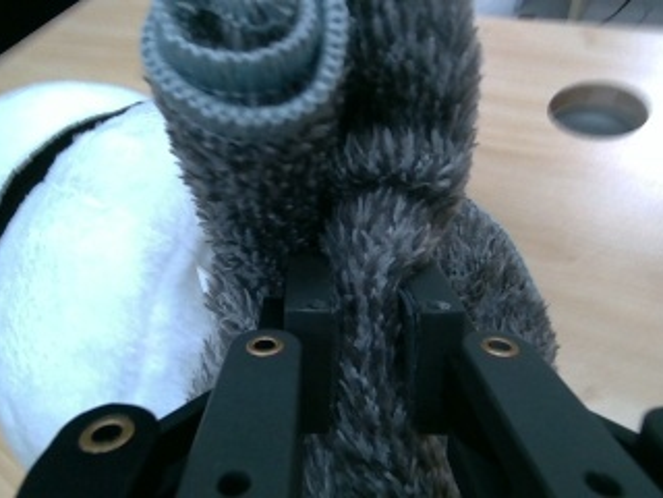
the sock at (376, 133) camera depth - 8.6 cm
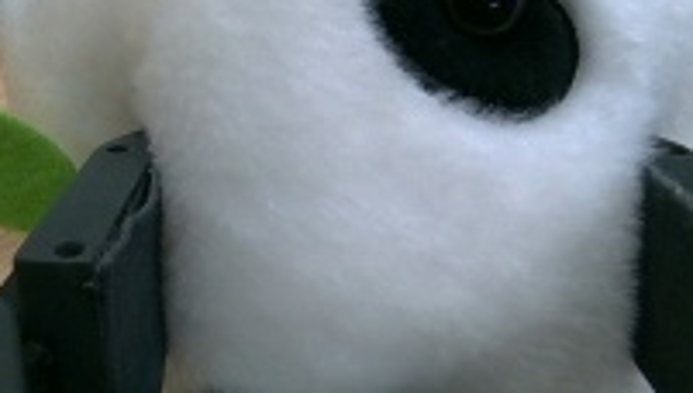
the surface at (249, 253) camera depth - 7.6 cm
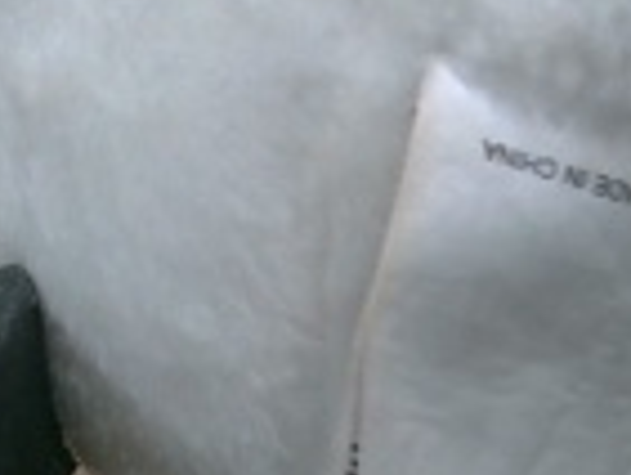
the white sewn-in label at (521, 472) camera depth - 7.2 cm
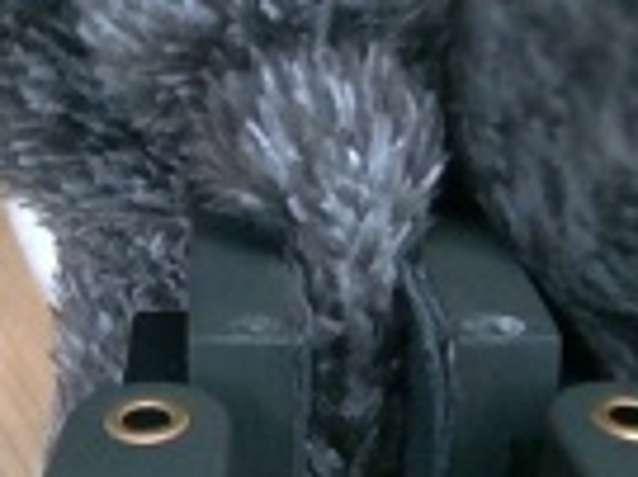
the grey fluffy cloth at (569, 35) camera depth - 8.4 cm
